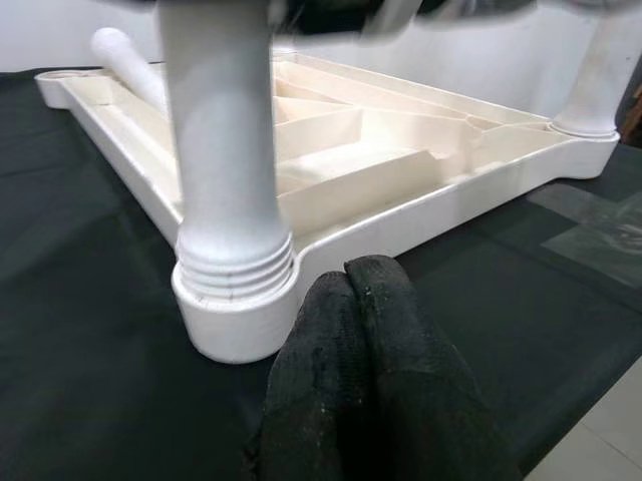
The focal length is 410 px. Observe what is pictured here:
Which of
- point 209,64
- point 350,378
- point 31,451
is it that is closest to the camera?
point 350,378

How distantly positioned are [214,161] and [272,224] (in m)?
0.032

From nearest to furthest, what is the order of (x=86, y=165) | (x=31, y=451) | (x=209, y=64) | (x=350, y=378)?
(x=350, y=378) < (x=209, y=64) < (x=31, y=451) < (x=86, y=165)

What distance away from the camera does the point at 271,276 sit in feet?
0.502

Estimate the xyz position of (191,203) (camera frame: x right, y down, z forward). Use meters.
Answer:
(-0.045, -0.014, 0.141)

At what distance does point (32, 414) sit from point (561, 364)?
0.225 meters

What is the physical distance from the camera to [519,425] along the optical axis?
0.528ft

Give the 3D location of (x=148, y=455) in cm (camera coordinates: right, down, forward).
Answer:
(-6.2, 7.6, 14.5)

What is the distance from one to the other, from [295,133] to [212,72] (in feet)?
0.755

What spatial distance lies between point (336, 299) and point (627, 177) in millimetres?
416

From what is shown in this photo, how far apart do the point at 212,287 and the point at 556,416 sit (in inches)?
5.83

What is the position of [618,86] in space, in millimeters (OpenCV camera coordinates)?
(226, -121, 303)

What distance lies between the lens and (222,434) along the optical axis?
0.152 m

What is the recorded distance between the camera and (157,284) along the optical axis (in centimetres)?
21.7

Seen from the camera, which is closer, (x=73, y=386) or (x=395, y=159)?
(x=73, y=386)

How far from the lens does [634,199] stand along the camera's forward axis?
33.6 cm

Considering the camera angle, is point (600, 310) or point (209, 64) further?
point (600, 310)

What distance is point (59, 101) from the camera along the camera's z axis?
428mm

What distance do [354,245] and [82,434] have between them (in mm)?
132

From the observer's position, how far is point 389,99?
1.407ft

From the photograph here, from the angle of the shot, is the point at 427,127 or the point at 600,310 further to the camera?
the point at 427,127

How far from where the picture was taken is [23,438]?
0.148 metres

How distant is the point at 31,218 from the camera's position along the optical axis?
0.266 metres
